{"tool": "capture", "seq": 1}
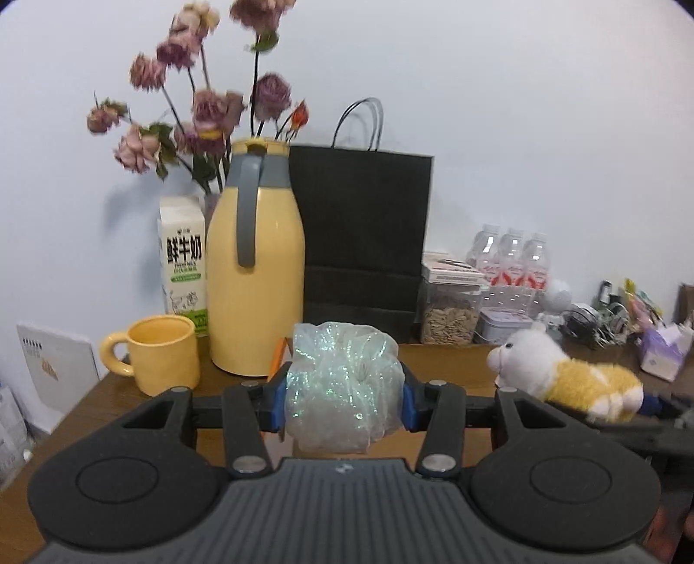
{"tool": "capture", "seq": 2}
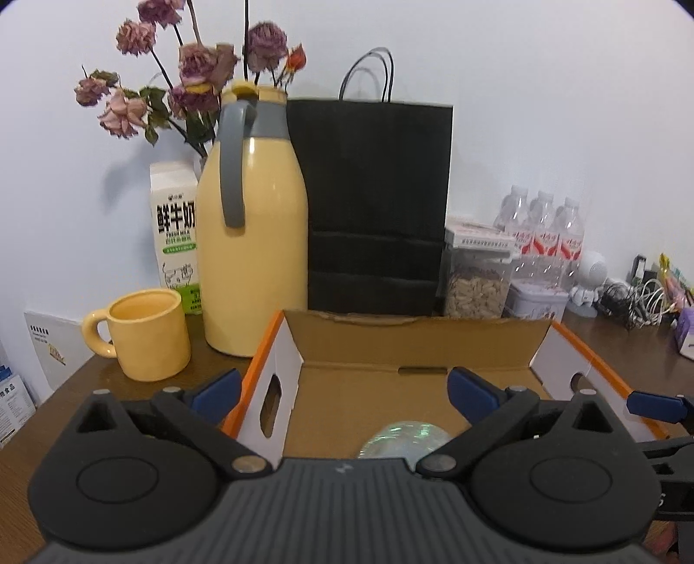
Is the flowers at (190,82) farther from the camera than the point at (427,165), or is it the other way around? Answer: point at (427,165)
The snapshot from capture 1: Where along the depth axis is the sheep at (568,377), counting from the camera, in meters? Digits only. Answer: 0.171
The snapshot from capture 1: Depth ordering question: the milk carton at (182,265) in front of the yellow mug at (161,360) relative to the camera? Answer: no
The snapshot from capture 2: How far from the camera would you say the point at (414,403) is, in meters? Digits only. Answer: 0.308
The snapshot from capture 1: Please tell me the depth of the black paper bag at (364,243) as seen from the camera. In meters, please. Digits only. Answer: 0.523
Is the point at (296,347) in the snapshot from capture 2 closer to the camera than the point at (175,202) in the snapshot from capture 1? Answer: yes
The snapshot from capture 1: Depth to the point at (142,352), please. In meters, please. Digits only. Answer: 0.322
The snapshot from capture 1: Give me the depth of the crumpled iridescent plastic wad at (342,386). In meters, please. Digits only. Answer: 0.123
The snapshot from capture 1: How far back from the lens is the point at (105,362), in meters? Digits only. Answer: 0.334
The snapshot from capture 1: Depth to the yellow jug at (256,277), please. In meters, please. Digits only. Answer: 0.380
